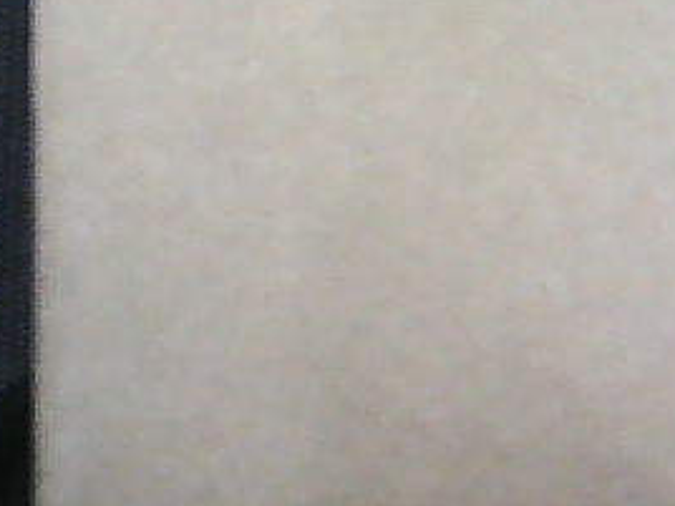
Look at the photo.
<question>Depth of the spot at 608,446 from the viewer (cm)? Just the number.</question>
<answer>7.9</answer>
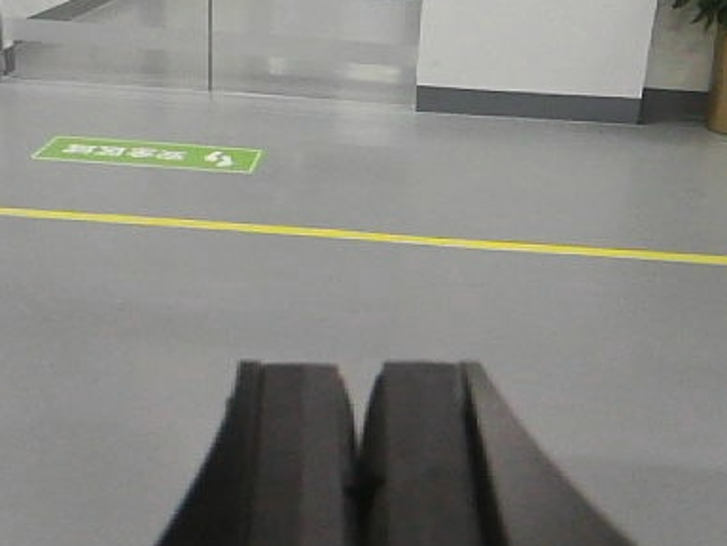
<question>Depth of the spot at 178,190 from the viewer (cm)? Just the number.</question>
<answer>285.2</answer>
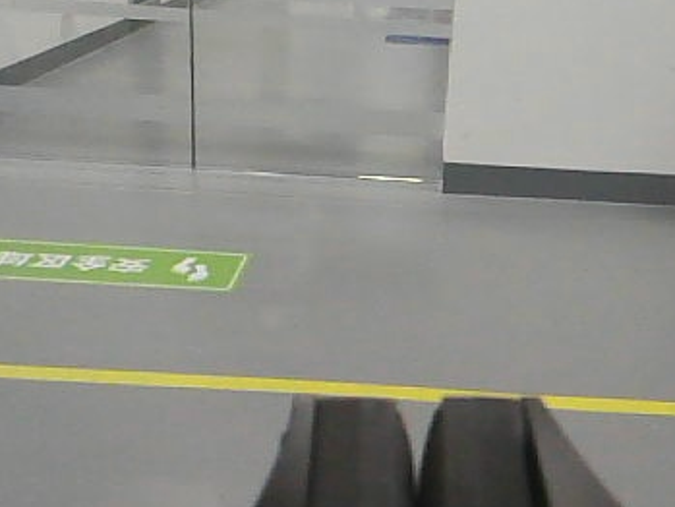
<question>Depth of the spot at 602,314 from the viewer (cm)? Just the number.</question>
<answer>236.3</answer>
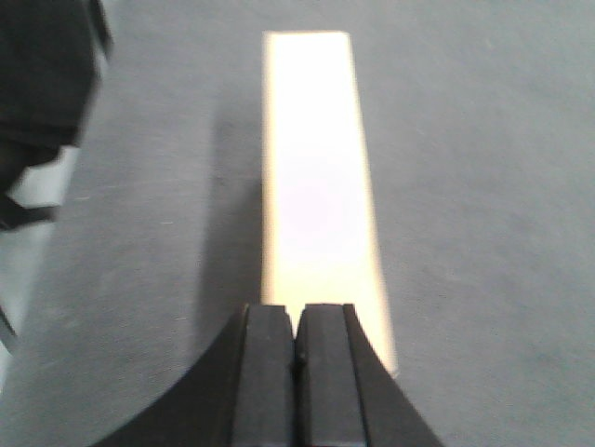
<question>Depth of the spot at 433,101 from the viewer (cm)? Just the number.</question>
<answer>49.4</answer>
